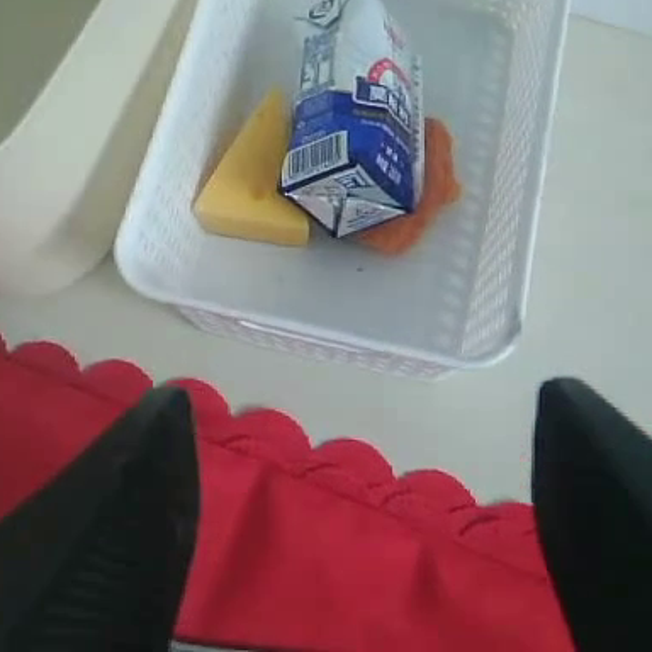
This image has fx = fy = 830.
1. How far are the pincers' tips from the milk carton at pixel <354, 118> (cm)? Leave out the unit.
23.4
